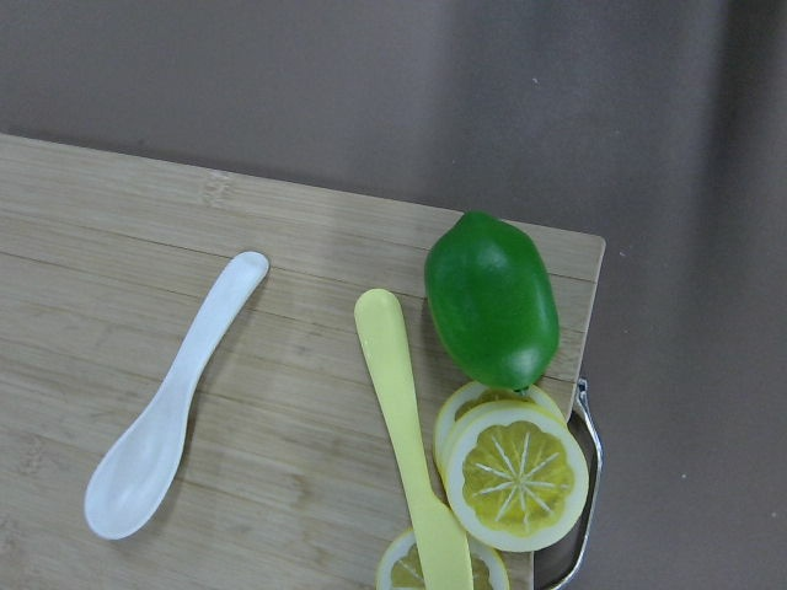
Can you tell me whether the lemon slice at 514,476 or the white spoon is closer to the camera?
the lemon slice

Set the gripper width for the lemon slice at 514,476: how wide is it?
2.3 in

